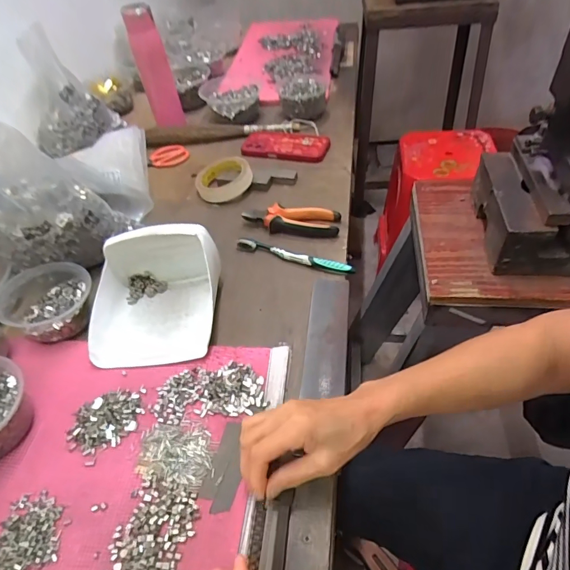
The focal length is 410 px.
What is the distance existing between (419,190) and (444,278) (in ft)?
0.798

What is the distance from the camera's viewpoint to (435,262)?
0.626 meters

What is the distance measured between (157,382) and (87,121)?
2.112 feet

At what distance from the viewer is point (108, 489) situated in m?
0.389

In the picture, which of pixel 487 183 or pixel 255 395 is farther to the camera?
pixel 487 183

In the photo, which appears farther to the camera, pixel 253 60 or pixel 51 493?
pixel 253 60

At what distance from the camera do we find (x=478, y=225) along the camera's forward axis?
0.676 meters

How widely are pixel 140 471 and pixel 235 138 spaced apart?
70.5cm

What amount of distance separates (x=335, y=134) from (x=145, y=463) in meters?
0.708

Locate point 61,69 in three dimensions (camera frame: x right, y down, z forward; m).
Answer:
(-0.415, -0.396, 0.824)

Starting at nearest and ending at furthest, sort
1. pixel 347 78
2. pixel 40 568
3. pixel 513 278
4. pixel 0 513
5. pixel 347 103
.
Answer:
pixel 40 568 < pixel 0 513 < pixel 513 278 < pixel 347 103 < pixel 347 78

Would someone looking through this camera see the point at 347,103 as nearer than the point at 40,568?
No

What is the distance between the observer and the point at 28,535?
0.359 m

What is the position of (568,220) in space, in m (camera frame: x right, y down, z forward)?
(0.370, -0.082, 0.533)

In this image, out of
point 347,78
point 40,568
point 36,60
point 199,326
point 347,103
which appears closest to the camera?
point 40,568

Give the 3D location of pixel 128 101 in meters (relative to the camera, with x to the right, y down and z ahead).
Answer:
(-0.365, -0.424, 1.024)

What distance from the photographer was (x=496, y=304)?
0.574 meters

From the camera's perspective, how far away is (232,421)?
42.5cm

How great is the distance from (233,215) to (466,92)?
5.269 feet

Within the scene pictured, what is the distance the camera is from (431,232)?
67.4 centimetres

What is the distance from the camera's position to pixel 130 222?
0.664 metres

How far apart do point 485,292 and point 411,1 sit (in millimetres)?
1199

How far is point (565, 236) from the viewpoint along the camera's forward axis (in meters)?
0.545
